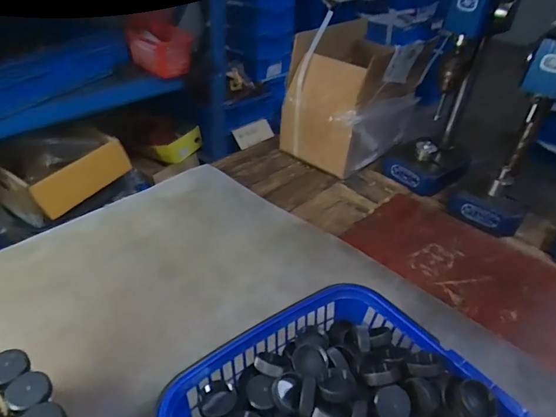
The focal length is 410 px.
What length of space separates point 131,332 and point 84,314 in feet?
0.213

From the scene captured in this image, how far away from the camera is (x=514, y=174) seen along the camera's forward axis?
78.3 cm

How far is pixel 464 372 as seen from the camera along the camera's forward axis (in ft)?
1.263

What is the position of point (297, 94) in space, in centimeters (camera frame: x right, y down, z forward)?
(3.8, -22.1, 80.5)

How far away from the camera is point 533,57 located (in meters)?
0.598

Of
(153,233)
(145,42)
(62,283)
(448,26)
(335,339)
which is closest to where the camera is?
(335,339)

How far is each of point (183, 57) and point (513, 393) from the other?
1.152 m

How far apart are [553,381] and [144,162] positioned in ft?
4.581

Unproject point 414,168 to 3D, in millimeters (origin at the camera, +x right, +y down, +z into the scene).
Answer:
(272, -79, 824)

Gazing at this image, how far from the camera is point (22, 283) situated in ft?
1.702

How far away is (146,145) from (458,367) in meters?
1.358

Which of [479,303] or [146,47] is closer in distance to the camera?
[479,303]

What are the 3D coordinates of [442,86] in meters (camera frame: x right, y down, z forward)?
(0.294, -0.217, 0.739)

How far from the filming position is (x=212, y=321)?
0.519 m

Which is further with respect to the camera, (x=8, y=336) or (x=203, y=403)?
(x=8, y=336)

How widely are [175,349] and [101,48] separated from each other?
985 millimetres

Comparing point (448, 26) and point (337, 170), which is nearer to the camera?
point (448, 26)

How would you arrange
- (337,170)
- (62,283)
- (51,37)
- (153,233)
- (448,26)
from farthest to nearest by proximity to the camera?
(51,37)
(337,170)
(448,26)
(153,233)
(62,283)

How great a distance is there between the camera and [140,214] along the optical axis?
628 millimetres

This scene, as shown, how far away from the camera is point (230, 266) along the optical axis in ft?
1.940

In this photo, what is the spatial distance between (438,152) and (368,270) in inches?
15.30

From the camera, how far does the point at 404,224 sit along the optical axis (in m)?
0.704

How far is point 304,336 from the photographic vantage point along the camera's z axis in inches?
16.99
